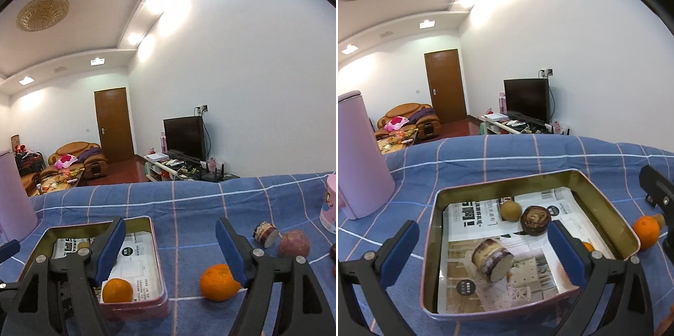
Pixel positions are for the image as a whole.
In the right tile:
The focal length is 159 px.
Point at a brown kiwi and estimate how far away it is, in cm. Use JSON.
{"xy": [511, 211], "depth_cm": 19.1}
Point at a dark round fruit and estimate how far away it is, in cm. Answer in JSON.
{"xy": [535, 220], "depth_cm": 16.5}
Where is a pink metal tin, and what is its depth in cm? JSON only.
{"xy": [606, 204], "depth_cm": 14.1}
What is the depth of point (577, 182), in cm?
20.3
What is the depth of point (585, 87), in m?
0.926
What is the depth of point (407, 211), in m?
0.229
